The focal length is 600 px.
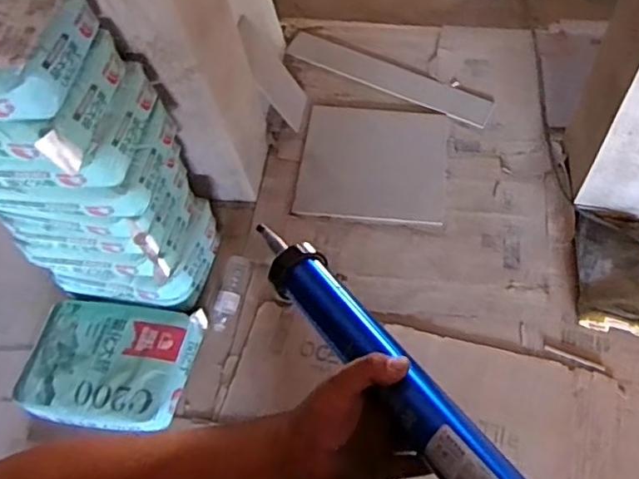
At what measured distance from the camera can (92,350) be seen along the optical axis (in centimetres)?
174.4

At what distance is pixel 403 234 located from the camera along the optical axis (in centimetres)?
187.5

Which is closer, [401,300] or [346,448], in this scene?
[346,448]

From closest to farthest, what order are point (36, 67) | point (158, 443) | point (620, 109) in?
1. point (158, 443)
2. point (36, 67)
3. point (620, 109)

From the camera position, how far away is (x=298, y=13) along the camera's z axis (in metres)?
2.533

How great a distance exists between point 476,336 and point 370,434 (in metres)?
1.188

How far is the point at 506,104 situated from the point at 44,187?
4.826 feet

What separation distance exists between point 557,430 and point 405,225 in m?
0.735

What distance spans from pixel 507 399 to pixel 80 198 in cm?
115.6

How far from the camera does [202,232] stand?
5.892ft

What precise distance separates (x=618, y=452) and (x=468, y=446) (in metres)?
1.277

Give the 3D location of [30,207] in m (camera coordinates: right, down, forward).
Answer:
(-0.644, -0.083, 1.476)

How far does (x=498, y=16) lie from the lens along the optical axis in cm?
244.3

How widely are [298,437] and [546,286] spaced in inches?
53.73

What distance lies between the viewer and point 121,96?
4.375ft

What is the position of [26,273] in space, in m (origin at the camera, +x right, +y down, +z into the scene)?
(-0.873, 0.089, 1.992)

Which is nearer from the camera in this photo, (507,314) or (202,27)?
(202,27)

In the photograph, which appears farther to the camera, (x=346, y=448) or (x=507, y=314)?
(x=507, y=314)

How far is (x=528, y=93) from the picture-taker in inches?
80.97

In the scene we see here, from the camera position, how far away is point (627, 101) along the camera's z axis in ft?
4.276

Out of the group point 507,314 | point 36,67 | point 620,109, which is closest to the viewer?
point 36,67

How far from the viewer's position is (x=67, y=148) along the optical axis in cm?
121.5

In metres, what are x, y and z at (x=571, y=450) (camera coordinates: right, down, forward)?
(0.660, 0.541, 1.527)
